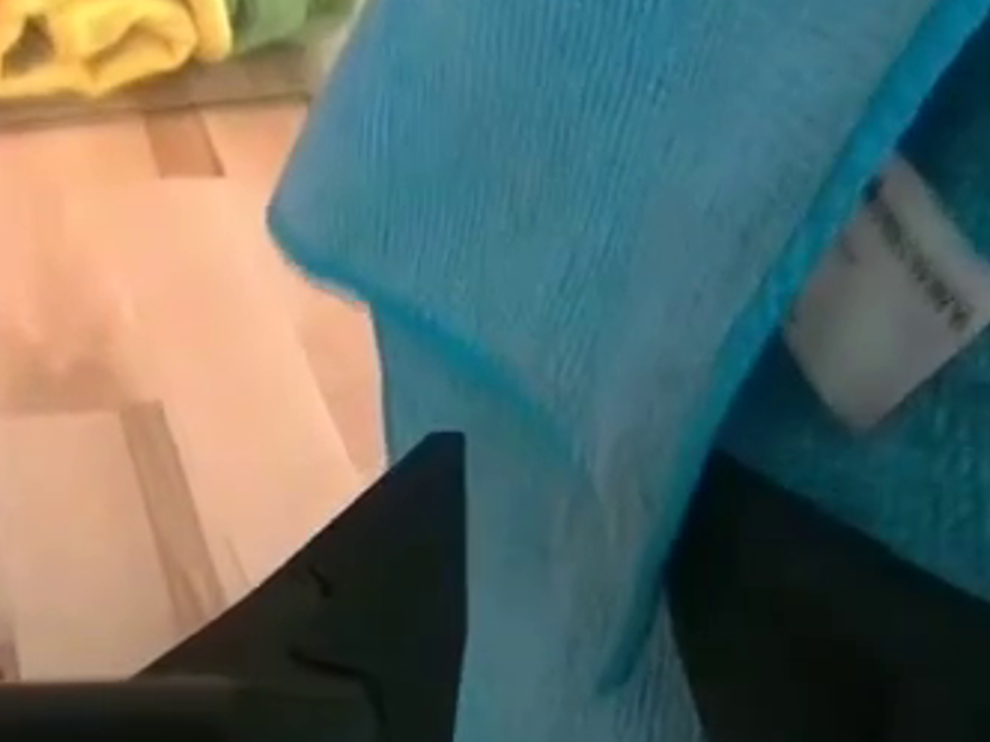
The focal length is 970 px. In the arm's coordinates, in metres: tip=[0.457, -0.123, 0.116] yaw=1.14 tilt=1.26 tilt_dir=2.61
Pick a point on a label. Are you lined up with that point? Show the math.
Label: at (893, 290)
Where the gripper would land if lowered vertically: (588, 471)
Offset right in the image ≈ 0.016 m
Offset up in the image ≈ -0.002 m
Image right, in the arm's axes = (cos(yaw), sin(yaw)) = (cos(1.14), sin(1.14)) = (0.418, 0.909)
Image up, in the arm's axes = (-sin(yaw), cos(yaw)) = (-0.909, 0.418)
Move = offset right * image right + offset up * image up = 0.016 * (0.418, 0.909) + (-0.002) * (-0.909, 0.418) = (0.009, 0.014) m
Target = tip + move = (0.457, -0.123) + (0.009, 0.014) = (0.466, -0.109) m
Distance to move = sqrt(0.009^2 + 0.014^2) = 0.017 m
Lined up (within 0.02 m)? 0.017 < 0.02, so yes
